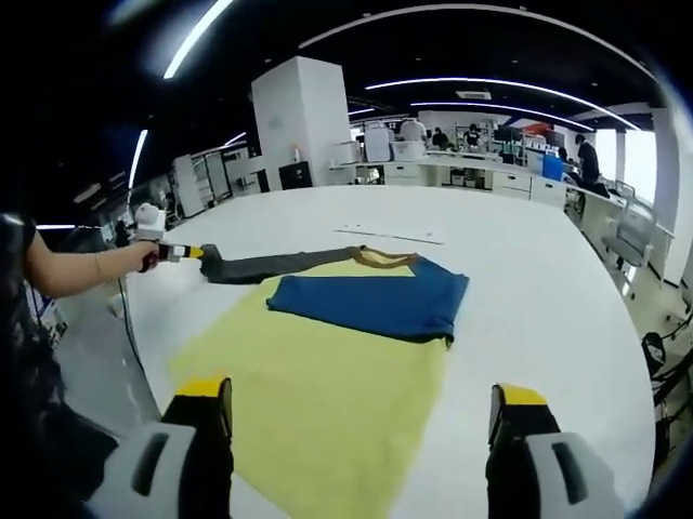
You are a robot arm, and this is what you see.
in the picture how much farther away the dark grey sleeve @ (276, 263) is than the spot at pixel (263, 341)
In millimeters, please. -> 182
How far off is the white table @ (520, 260) from whoever took this picture (millimeters)? -> 386
What depth does the camera see the yellow template @ (325, 378) at (millimeters)? -> 237
is the thin strip @ (384, 234) closer than 260 mm to the camera
Answer yes or no. -> no
Which is the closer of the two, the spot at pixel (390, 135) or the blue garment @ (374, 300)? -> blue garment @ (374, 300)
